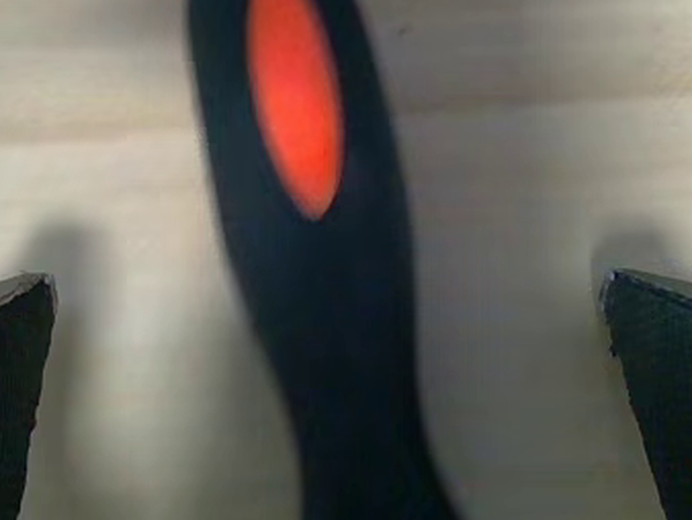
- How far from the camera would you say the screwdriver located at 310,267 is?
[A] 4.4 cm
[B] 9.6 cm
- B
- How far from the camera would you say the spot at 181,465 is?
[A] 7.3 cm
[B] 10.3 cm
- B
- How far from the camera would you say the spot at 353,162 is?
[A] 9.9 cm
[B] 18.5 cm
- A
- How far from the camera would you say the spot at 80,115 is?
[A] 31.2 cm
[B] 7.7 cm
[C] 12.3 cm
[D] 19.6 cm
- C
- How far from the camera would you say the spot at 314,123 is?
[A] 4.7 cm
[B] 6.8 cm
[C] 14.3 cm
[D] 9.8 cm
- D
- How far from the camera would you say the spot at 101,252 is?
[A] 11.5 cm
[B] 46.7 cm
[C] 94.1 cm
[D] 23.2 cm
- A
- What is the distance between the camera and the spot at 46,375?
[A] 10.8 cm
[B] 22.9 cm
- A
